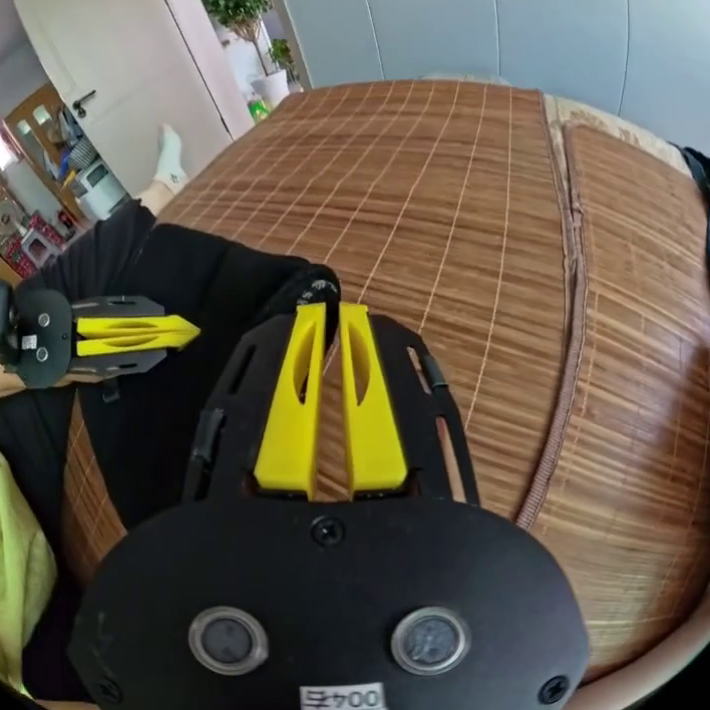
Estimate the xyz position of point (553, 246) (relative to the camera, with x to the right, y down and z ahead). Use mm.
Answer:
(244, -124, 278)

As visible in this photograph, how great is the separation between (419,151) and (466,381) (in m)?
0.413

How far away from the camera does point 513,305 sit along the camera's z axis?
0.262 metres

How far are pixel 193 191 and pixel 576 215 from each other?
2.558ft

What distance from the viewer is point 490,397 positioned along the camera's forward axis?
235 mm

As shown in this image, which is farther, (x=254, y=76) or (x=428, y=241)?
(x=254, y=76)

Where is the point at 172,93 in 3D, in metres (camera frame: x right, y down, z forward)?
(-1.230, -1.737, 1.111)

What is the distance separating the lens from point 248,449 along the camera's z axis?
0.221ft

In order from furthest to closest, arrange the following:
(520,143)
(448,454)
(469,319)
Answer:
(520,143) > (469,319) > (448,454)

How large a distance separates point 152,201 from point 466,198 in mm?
724

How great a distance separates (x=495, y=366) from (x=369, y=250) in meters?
0.202

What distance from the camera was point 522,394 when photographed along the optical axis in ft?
0.749

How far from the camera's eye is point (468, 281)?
28.5 cm

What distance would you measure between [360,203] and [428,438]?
391 millimetres

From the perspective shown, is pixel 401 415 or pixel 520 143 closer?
pixel 401 415

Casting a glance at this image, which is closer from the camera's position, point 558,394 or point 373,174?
point 558,394

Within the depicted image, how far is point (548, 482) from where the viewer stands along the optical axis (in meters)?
0.192

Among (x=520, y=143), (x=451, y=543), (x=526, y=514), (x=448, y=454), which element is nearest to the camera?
(x=451, y=543)

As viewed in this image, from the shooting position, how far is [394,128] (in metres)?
0.464

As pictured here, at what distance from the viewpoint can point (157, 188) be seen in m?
0.543

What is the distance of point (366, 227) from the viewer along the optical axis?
1.160 ft

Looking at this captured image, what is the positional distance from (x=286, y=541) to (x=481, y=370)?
0.781 ft

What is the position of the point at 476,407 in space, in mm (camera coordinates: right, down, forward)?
(107, 48, 235)
